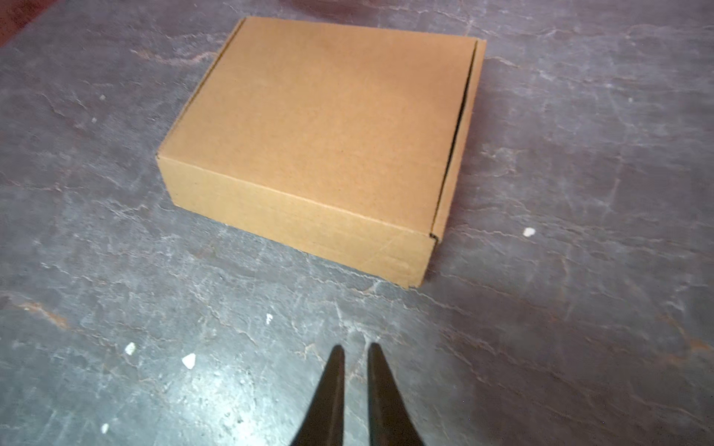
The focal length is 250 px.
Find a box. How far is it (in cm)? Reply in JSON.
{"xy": [311, 149], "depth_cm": 16.6}
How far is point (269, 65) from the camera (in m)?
0.200
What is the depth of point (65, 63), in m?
0.309
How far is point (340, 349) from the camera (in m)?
0.092
